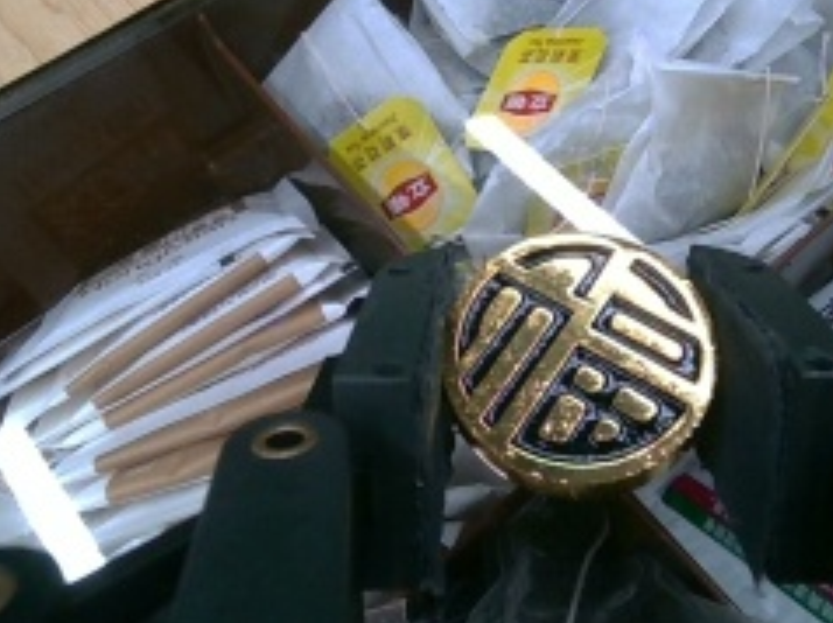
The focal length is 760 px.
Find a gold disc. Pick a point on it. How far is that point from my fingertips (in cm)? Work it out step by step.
Where the fingertips would meet: at (566, 296), depth ~ 11.2 cm
Gold disc: at (582, 334), depth ~ 8.7 cm
Forward = object depth - fingertip depth = 8.7 - 11.2 = -2.5 cm
Right of the fingertips ~ 0.0 cm
Down from the fingertips ~ 0.3 cm
Total distance = sqrt(forward**2 + right**2 + down**2) = sqrt((-2.5)**2 + 0.0**2 + 0.3**2) = 2.5 cm
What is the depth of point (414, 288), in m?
0.09
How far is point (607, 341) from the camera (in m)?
0.09
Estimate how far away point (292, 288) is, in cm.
14.9
